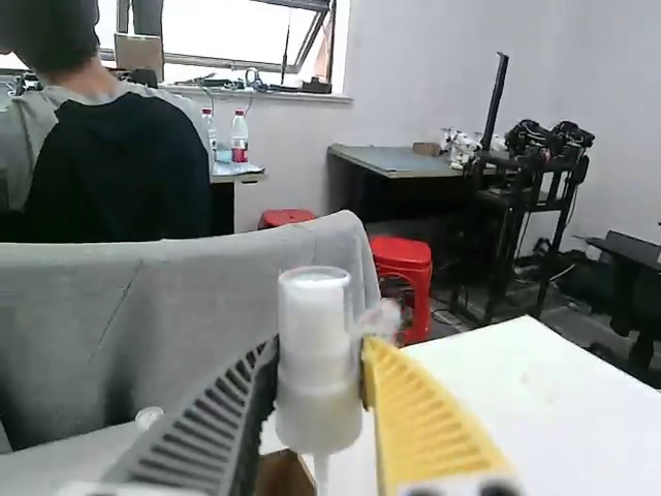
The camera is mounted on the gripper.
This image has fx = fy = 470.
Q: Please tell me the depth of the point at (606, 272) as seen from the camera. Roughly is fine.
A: ~180 cm
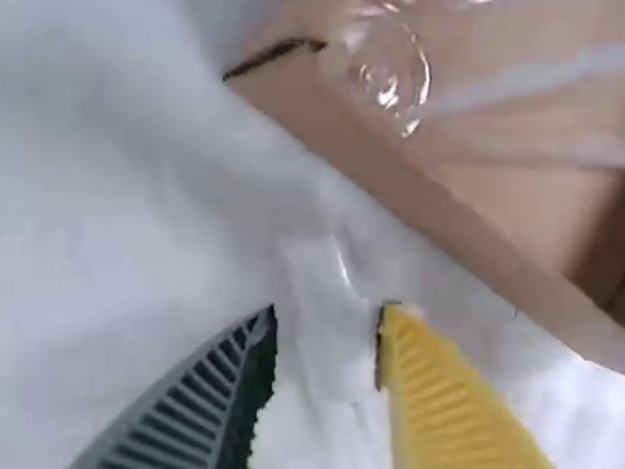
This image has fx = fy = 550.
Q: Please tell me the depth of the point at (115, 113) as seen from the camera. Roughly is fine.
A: ~13 cm
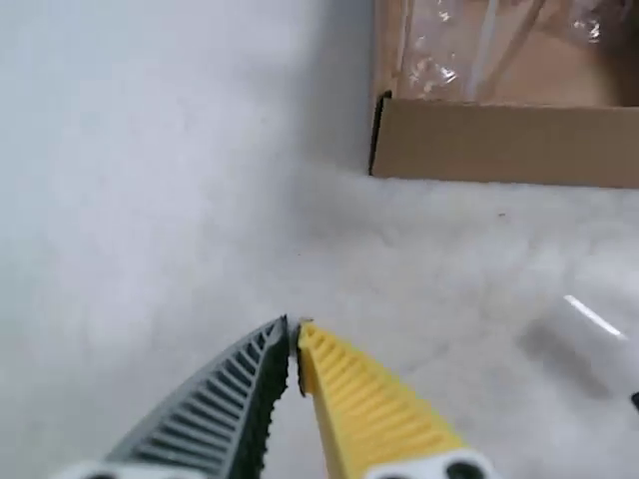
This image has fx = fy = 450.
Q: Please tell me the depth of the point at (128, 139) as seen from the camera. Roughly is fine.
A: ~23 cm
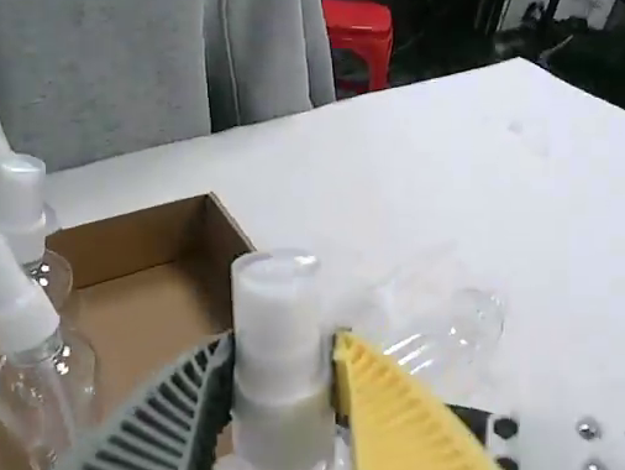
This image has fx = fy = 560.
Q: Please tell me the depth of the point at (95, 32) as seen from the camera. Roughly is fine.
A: ~41 cm
